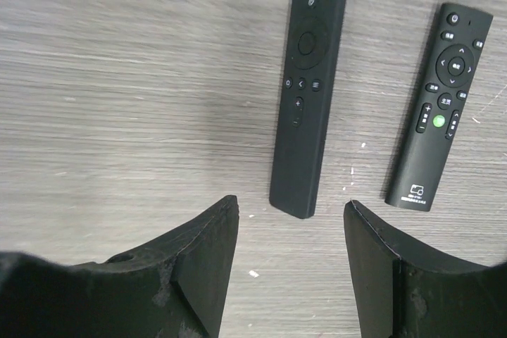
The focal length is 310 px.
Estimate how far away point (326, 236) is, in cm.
25.2
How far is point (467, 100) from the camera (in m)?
0.240
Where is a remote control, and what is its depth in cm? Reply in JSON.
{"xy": [463, 22], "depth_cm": 21.3}
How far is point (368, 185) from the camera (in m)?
0.246
